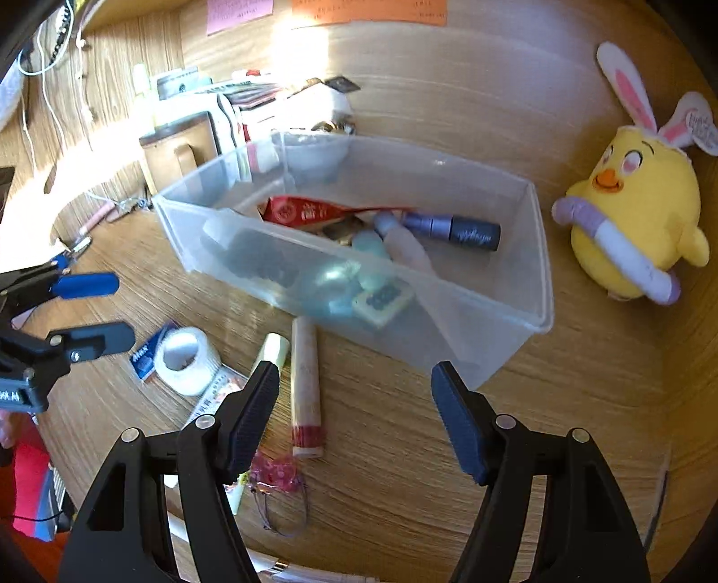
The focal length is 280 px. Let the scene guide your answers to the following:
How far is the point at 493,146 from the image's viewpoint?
272 mm

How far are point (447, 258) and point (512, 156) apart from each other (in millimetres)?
189

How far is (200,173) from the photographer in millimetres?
187

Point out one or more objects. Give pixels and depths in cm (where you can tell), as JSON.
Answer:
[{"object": "yellow plush chick", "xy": [628, 224]}, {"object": "white tape roll", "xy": [182, 357], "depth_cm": 14.9}, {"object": "pink tube", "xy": [305, 386], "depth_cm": 13.9}, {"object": "purple tube", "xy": [453, 227], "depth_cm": 21.8}, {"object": "clear plastic bin", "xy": [534, 287]}, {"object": "red packet", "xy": [310, 211], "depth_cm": 20.3}]

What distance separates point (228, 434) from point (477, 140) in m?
0.36

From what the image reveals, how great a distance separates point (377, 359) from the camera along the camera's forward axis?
16.5cm

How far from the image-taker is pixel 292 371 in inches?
5.83

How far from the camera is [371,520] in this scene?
10.3 centimetres

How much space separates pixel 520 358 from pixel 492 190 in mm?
138

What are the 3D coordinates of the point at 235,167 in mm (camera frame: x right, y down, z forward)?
(-110, -121, 219)

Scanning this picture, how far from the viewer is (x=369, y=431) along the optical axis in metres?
0.14

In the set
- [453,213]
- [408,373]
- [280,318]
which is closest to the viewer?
[408,373]

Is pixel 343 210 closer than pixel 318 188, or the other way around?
pixel 343 210

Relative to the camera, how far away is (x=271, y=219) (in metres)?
0.20

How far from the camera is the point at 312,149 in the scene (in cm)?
25.1

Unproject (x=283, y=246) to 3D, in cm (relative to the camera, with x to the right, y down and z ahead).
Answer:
(-3.5, -2.5, 13.2)

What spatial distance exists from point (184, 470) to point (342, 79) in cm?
37.1

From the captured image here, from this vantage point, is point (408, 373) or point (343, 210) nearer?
point (408, 373)
